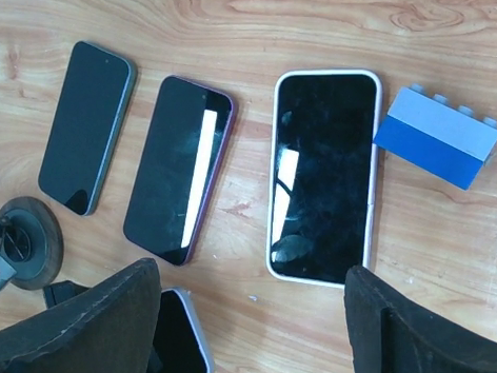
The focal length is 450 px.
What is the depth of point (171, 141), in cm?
36.8
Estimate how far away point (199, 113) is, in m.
0.355
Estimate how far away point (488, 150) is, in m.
0.260
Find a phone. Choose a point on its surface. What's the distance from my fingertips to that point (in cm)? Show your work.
Where the fingertips would meet: at (250, 270), depth ~ 14.9 cm
Phone: at (326, 104), depth ~ 31.3 cm
Forward = object depth - fingertip depth = 31.3 - 14.9 = 16.4 cm
Right of the fingertips ~ 4.7 cm
Down from the fingertips ~ -9.5 cm
Straight-line distance = sqrt(forward**2 + right**2 + down**2) = sqrt(16.4**2 + 4.7**2 + (-9.5)**2) = 19.5 cm
